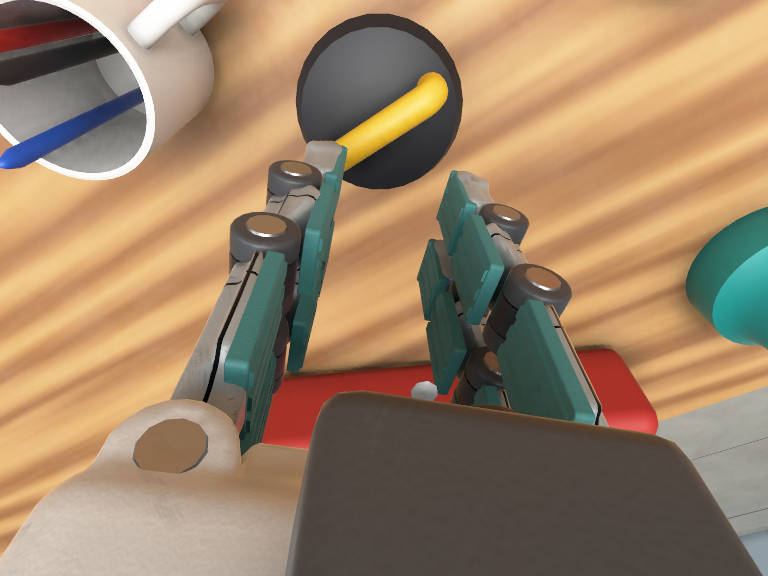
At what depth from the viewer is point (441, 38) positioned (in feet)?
0.854

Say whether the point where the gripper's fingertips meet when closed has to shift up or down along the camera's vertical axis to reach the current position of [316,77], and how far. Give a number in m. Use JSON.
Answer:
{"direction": "up", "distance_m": 0.073}

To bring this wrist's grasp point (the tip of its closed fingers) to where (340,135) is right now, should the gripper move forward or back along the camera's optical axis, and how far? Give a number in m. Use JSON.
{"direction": "forward", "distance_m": 0.044}

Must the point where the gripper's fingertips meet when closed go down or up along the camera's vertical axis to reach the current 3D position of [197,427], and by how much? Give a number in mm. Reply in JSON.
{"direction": "down", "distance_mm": 31}

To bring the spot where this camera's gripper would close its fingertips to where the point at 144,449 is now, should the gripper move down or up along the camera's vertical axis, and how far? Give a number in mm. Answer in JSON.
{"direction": "down", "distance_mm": 32}

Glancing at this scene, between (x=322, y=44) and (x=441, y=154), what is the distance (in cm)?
6.8

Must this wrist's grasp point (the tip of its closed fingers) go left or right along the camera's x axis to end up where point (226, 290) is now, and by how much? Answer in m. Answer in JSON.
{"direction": "left", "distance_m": 0.030}

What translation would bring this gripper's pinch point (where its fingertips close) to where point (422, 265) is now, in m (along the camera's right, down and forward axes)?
(0.015, 0.006, 0.024)

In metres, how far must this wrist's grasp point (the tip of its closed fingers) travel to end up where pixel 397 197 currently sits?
0.177

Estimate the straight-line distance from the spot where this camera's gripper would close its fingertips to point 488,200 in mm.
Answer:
36

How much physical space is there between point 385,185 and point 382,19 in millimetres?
68

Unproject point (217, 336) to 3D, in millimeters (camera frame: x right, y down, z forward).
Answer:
(-27, 8, 71)

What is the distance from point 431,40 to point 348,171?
64 millimetres

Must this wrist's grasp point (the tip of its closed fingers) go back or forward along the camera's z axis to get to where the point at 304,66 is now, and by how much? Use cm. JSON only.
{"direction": "forward", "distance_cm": 4.0}

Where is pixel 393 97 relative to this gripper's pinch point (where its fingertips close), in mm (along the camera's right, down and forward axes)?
(3, -65, 34)

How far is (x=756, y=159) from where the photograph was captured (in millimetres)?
303

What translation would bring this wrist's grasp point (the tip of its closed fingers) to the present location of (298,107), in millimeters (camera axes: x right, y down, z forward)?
(-38, -66, 47)

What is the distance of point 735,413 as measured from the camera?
166.4 cm

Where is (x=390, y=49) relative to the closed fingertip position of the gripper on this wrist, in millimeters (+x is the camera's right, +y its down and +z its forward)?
(2, -81, 27)

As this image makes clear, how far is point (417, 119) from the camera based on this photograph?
16.8 centimetres
